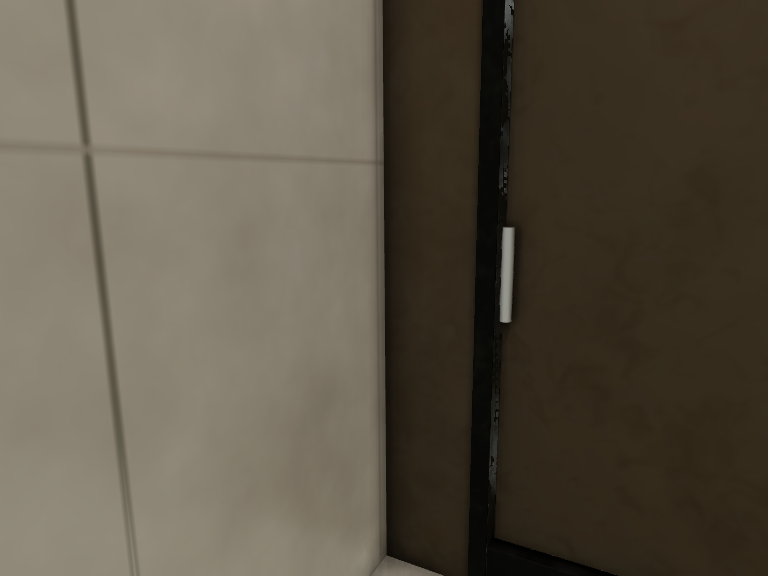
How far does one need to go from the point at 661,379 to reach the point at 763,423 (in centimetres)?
8.0

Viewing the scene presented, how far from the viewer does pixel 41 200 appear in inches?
9.96

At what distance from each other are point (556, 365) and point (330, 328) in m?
0.215

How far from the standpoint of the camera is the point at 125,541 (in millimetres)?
311

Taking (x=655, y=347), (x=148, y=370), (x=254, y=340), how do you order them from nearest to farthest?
(x=148, y=370) → (x=254, y=340) → (x=655, y=347)

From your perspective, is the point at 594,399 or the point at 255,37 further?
the point at 594,399

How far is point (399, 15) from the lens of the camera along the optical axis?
51.0 cm

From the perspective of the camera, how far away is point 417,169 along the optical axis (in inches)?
20.85

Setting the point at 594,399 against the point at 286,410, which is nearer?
the point at 286,410

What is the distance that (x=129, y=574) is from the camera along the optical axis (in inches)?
12.41

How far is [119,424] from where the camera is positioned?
0.301 meters

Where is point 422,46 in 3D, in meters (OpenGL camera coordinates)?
(0.036, 0.226, -0.505)

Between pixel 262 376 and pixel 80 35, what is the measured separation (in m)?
0.244

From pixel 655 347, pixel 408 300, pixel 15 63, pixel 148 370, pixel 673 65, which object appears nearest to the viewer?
pixel 15 63

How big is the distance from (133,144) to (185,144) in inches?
1.42

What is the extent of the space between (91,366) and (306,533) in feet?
0.909

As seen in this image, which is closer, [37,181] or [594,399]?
[37,181]

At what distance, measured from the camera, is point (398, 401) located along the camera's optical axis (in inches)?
23.17

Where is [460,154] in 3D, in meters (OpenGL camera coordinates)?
(0.072, 0.125, -0.507)

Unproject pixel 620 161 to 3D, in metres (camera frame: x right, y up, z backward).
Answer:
(0.198, 0.106, -0.453)

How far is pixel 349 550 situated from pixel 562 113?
0.469 meters

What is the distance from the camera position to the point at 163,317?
0.321 m

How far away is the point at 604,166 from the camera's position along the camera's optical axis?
459 millimetres
